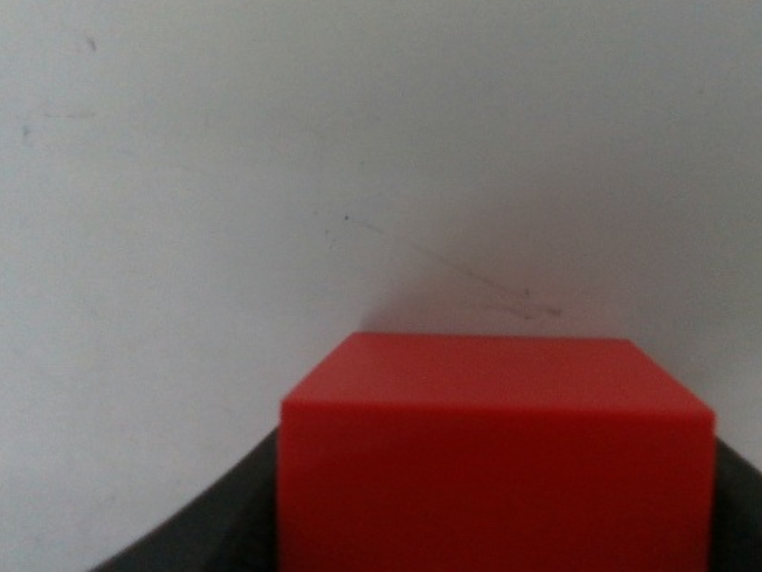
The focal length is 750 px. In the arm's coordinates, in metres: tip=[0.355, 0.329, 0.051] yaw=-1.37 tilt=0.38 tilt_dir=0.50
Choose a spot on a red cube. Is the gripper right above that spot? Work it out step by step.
Red cube: pixel (496, 457)
Where the gripper would land: (487, 472)
Error right in the picture: about 0.003 m
Error up in the picture: about 0.010 m
Picture right, in the arm's axes = (cos(yaw), sin(yaw)) = (cos(-1.37), sin(-1.37)) = (0.199, -0.980)
Picture up, in the arm's axes = (-sin(yaw), cos(yaw)) = (0.980, 0.199)
Move = error right * picture right + error up * picture up = 0.003 * (0.199, -0.980) + 0.010 * (0.980, 0.199) = (0.010, -0.001) m
New position = tip + move = (0.355, 0.329) + (0.010, -0.001) = (0.365, 0.328) m
Distance to move = sqrt(0.010^2 + (-0.001)^2) = 0.010 m
Lined up (within 0.02 m)? 0.010 < 0.02, so yes
